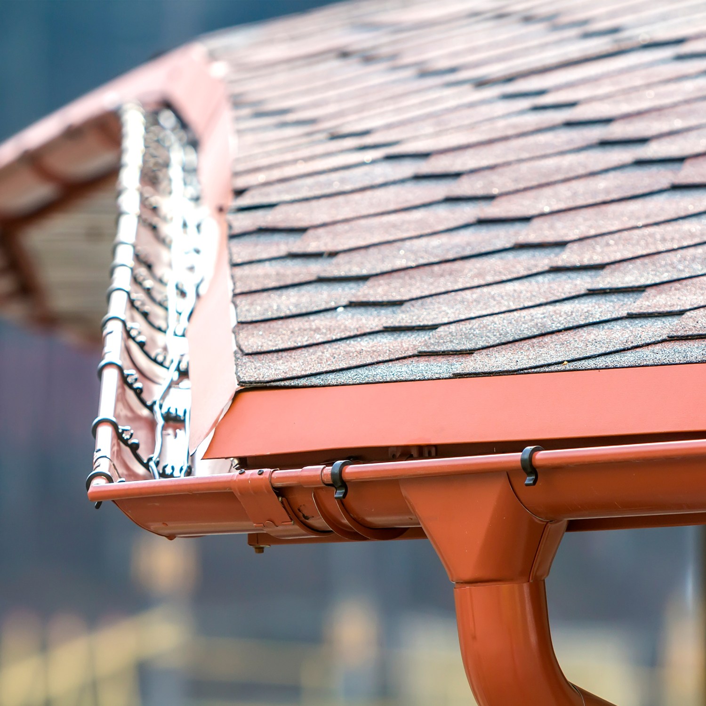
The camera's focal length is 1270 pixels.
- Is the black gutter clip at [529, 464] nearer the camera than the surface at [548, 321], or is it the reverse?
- The black gutter clip at [529, 464].
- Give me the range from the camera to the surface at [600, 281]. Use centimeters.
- Approximately 158 cm.
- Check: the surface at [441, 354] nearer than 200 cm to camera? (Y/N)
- Y.
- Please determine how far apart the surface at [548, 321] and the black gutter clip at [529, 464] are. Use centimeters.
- Approximately 27 cm.
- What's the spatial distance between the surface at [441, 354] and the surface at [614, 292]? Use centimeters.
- Approximately 23 cm.
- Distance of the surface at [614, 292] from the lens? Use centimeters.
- Approximately 156 cm.
